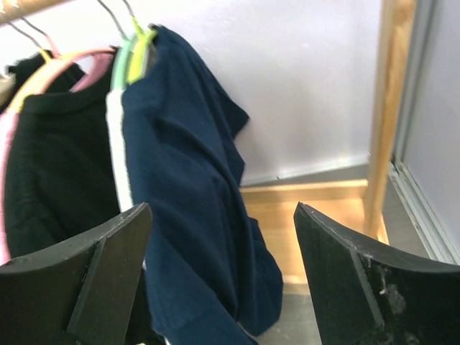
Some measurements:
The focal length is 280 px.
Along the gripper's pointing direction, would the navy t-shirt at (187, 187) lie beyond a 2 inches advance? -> yes
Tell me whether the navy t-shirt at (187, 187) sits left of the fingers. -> yes
